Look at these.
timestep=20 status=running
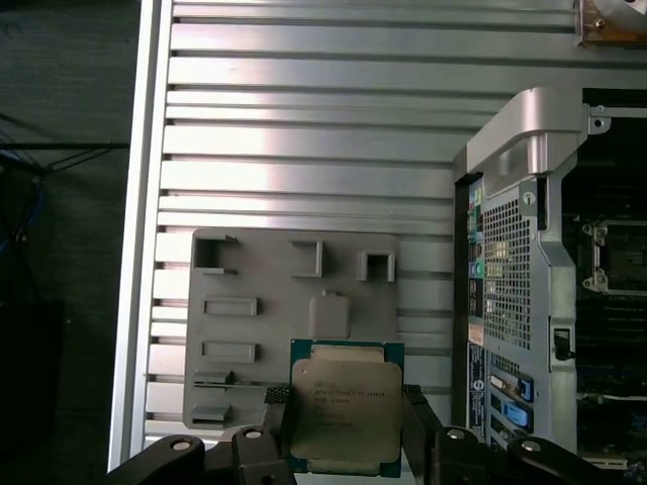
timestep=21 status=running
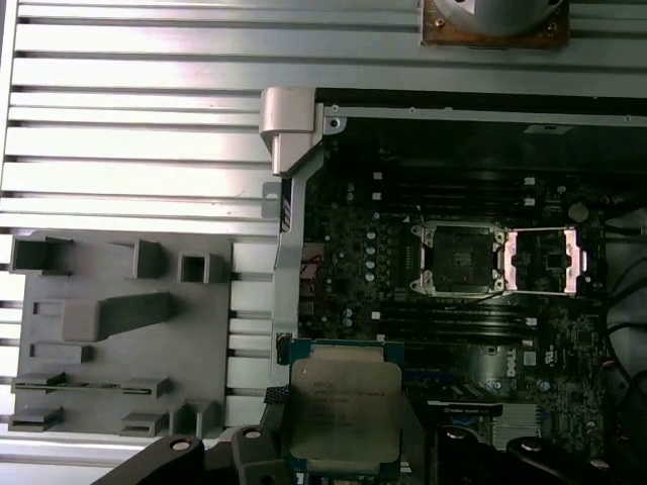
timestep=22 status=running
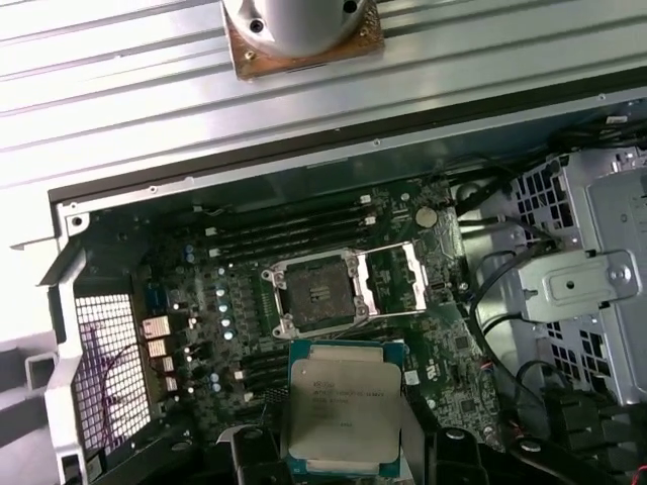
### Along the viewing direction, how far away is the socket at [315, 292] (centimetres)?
roughly 38.1 cm

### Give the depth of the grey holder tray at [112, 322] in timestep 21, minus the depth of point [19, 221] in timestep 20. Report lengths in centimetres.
-94.8 cm

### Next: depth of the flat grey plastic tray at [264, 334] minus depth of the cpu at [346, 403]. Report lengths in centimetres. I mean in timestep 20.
roughly 26.4 cm

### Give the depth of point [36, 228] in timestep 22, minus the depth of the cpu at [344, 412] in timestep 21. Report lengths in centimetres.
8.9 cm

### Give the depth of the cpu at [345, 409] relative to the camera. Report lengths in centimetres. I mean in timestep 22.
roughly 15.2 cm

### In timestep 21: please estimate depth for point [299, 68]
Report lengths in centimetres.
roughly 43.8 cm

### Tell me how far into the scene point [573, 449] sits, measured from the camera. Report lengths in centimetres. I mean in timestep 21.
roughly 38.4 cm

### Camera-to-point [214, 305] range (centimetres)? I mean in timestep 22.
roughly 38.4 cm

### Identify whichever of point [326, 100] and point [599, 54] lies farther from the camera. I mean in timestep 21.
point [599, 54]

